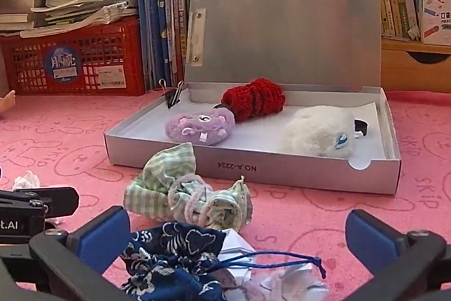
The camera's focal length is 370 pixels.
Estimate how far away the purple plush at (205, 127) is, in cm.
42.9
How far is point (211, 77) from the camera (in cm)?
59.2
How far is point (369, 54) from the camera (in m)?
0.51
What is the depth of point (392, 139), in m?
0.35
